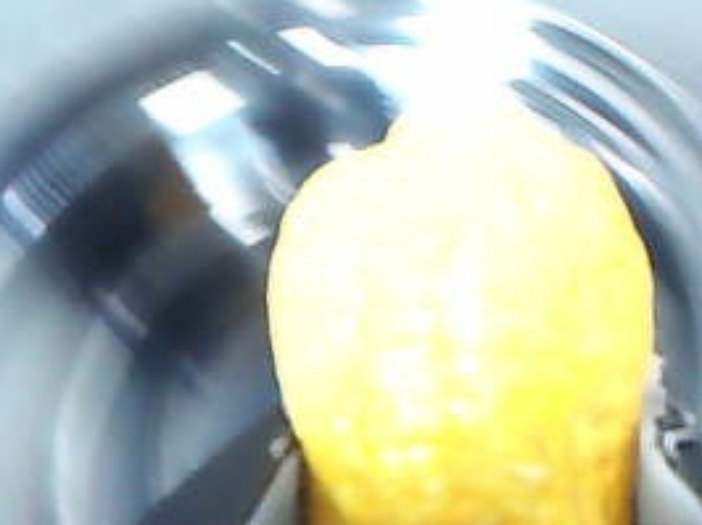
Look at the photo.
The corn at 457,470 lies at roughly 0.106 m from the camera.
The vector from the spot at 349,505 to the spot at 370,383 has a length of 0.011 m.
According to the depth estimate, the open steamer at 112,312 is 0.379 m from the camera.
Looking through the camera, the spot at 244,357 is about 0.401 m away.
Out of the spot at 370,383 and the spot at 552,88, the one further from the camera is the spot at 552,88.
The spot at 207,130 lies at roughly 0.354 m from the camera.
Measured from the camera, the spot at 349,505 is 0.111 m away.
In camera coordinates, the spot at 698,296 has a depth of 0.298 m.
